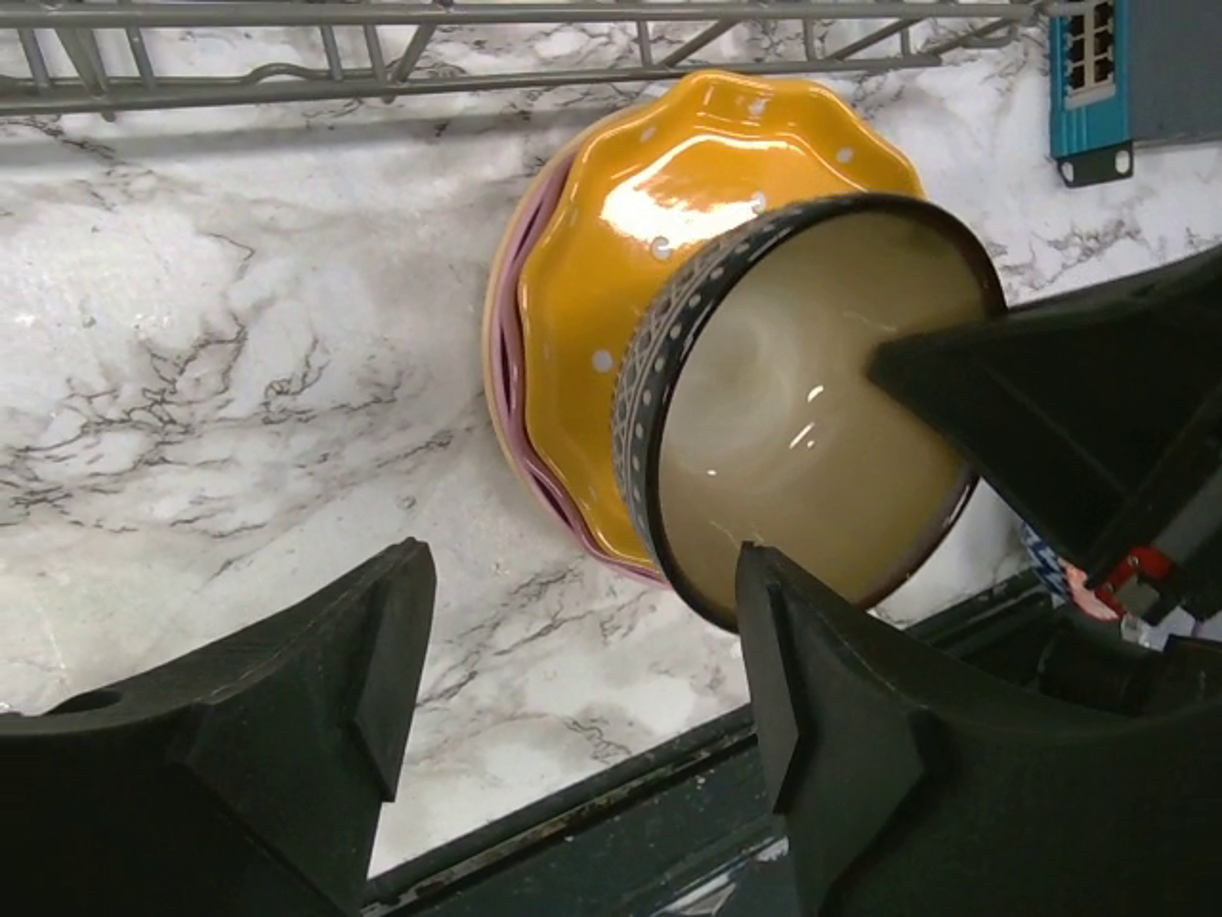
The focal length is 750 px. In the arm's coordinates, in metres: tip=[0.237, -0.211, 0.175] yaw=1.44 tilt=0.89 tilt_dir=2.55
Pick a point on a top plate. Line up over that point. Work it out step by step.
Top plate: pixel (732, 148)
Going straight down, the gripper lands at: (398, 477)
Offset right in the image ≈ 0.115 m
Offset up in the image ≈ 0.125 m
Image right, in the arm's axes = (cos(yaw), sin(yaw)) = (cos(1.44), sin(1.44)) = (0.130, 0.991)
Image up, in the arm's axes = (-sin(yaw), cos(yaw)) = (-0.991, 0.130)
Move = offset right × image right + offset up × image up = 0.115 × (0.130, 0.991) + 0.125 × (-0.991, 0.130) = (-0.109, 0.130) m
Target = tip + move = (0.237, -0.211) + (-0.109, 0.130) = (0.128, -0.081) m
Length of the move = √((-0.109)² + 0.130²) = 0.170 m
Lined up to begin with (within 0.02 m)? 0.170 ≥ 0.02, so no
